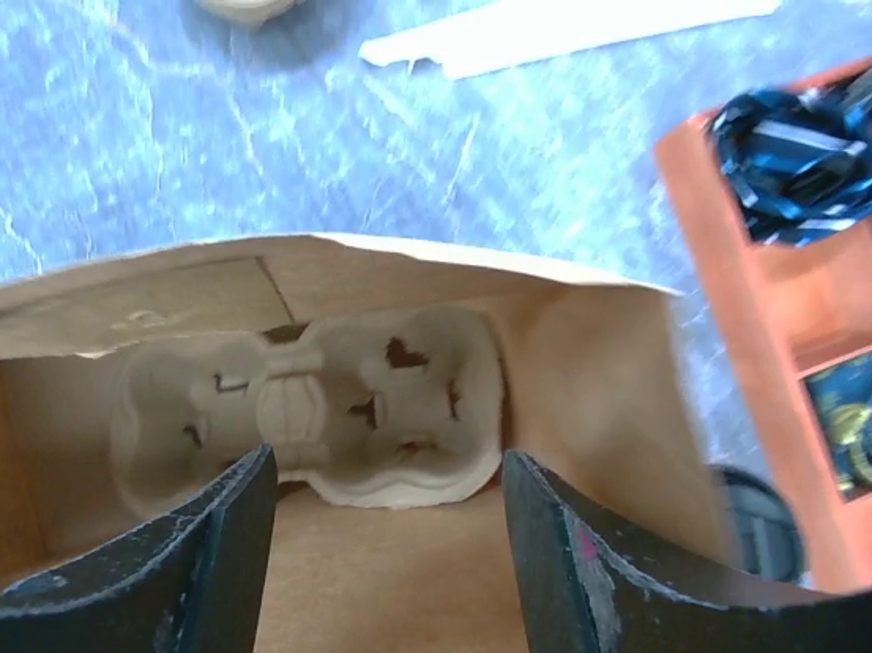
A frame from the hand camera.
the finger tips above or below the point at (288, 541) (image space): Above.
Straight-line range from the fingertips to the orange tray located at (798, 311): 40 cm.
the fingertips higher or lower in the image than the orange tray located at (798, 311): Lower.
